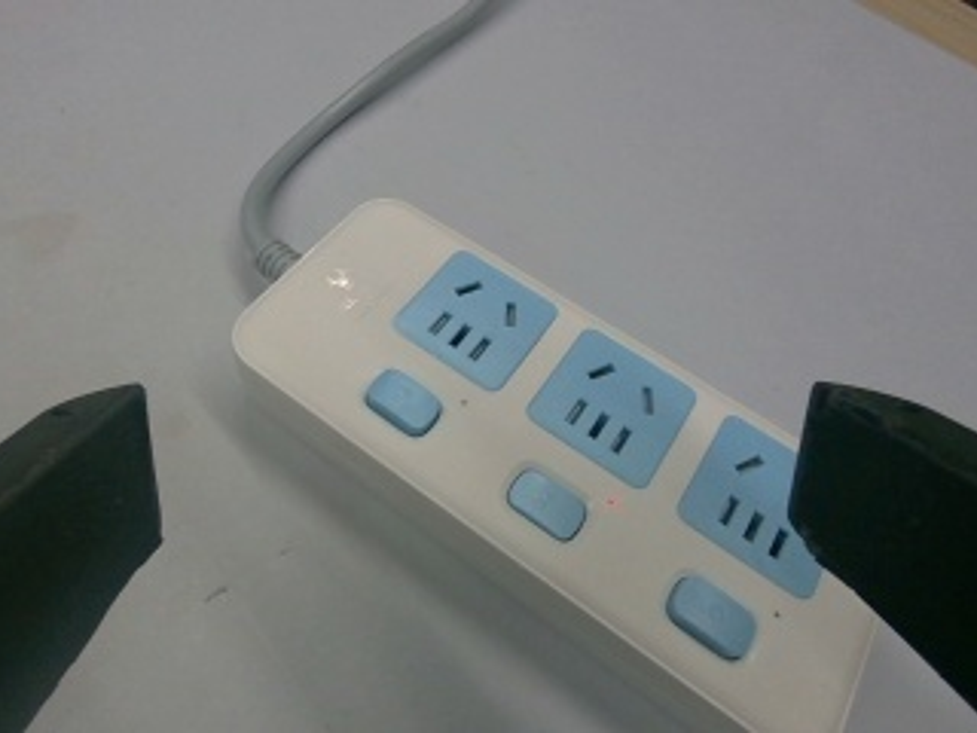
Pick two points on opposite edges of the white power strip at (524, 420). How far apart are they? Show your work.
True size ≈ 16.4 cm
Edges: (306, 256), (860, 673)
Apparent size = √((860 - 306)² + (673 - 256)²) = 693 px
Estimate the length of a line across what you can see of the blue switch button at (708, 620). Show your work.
True size ≈ 1.2 cm
Edges: (697, 637), (728, 595)
Apparent size = √((728 - 697)² + (637 - 595)²) = 52 px
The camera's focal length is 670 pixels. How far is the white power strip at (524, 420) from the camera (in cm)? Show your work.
Distance from the camera = focal length × true size / apparent size = 670 × 16.4 / 693 = 15.9 cm
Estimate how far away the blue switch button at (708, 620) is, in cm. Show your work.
Distance from the camera = focal length × true size / apparent size = 670 × 1.2 / 52 = 15.5 cm
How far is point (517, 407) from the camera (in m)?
0.166
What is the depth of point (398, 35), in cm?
28.4
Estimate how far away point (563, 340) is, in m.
0.177
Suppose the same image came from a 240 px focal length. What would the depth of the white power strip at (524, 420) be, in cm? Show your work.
Distance from the camera = focal length × true size / apparent size = 240 × 16.4 / 693 = 5.7 cm
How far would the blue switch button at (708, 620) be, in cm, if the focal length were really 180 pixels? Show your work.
Distance from the camera = focal length × true size / apparent size = 180 × 1.2 / 52 = 4.2 cm
